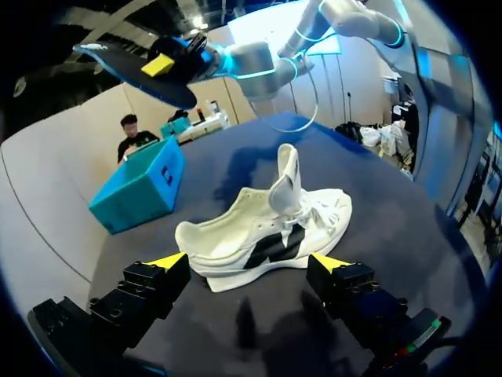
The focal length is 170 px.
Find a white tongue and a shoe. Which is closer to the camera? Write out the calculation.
White tongue: at (285, 192), depth: about 16.6 cm
Shoe: at (271, 229), depth: about 19.5 cm
Depths: 16.6 < 19.5
Closer to the camera: white tongue
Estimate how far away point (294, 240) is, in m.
0.21
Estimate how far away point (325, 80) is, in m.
1.70
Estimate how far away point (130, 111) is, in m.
1.90
